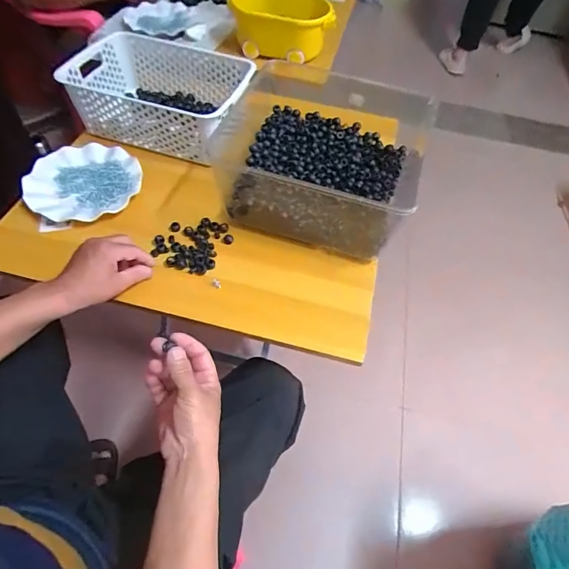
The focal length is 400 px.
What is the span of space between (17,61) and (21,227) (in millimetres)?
892

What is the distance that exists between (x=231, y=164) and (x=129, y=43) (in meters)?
0.307

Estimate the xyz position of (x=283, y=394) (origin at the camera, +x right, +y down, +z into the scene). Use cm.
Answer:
(-0.1, 15.4, 55.3)

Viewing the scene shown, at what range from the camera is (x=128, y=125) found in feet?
2.278

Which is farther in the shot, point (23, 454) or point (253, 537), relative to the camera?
point (253, 537)

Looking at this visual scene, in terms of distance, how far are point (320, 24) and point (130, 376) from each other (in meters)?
0.912

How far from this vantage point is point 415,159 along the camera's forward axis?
2.332 feet

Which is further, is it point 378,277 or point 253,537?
point 378,277

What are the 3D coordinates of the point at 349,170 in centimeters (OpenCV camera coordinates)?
(11.7, -20.3, 70.5)

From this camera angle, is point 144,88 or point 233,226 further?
point 144,88

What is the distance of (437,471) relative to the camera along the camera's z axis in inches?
47.86

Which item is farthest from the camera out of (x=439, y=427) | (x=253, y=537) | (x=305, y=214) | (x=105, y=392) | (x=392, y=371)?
(x=439, y=427)

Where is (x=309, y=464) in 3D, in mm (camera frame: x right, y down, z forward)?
(58, 417, 914)

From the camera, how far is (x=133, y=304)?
21.96 inches

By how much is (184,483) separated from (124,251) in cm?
30.4

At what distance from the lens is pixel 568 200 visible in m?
1.434

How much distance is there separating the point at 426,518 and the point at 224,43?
1417mm

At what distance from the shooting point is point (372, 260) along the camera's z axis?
24.22 inches

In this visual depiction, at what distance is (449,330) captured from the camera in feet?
4.262

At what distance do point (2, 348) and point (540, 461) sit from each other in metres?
1.307

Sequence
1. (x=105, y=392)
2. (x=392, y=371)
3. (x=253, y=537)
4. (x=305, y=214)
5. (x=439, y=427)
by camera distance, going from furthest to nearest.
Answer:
(x=439, y=427)
(x=392, y=371)
(x=105, y=392)
(x=253, y=537)
(x=305, y=214)

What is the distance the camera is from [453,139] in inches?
58.56

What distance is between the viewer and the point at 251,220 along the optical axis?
24.70 inches
